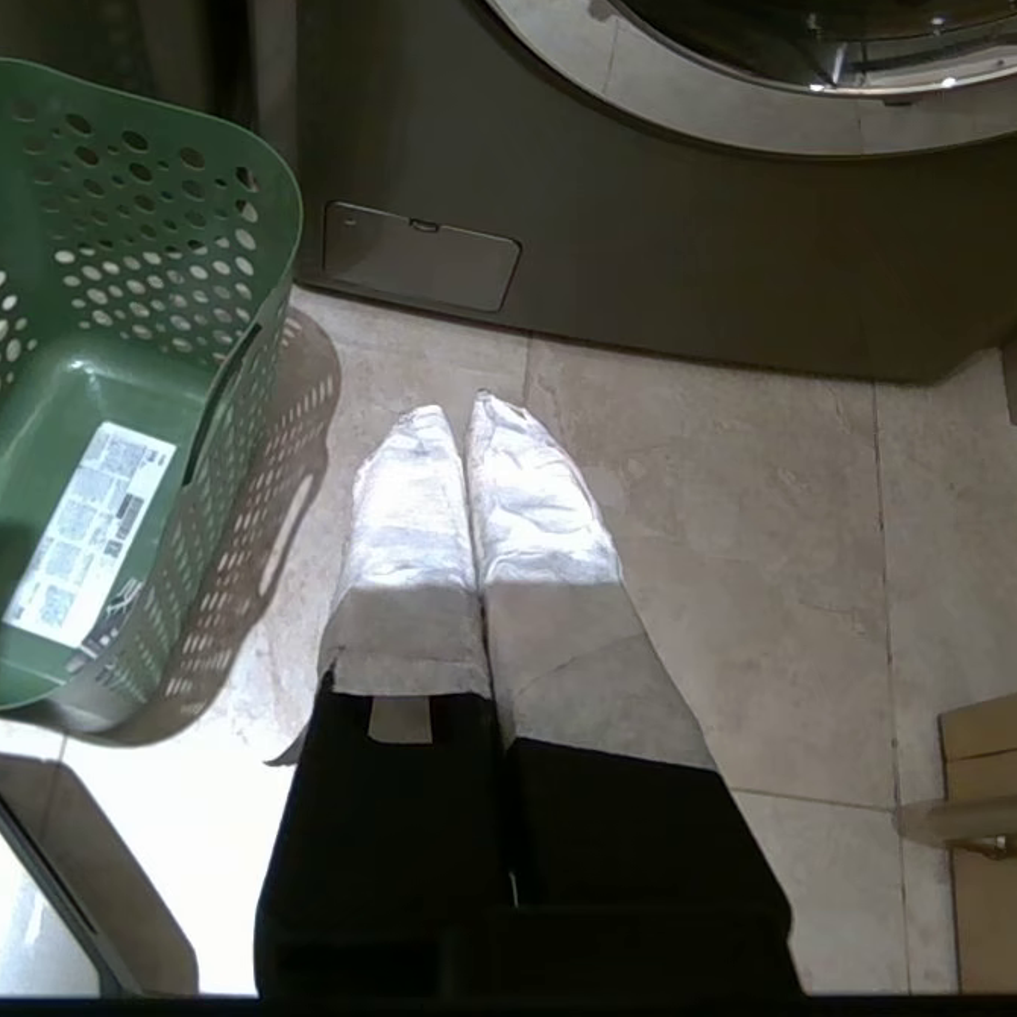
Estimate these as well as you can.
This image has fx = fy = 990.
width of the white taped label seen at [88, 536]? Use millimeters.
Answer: 72
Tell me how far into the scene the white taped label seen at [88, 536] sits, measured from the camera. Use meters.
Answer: 0.836
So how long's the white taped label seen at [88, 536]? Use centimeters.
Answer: 19.2
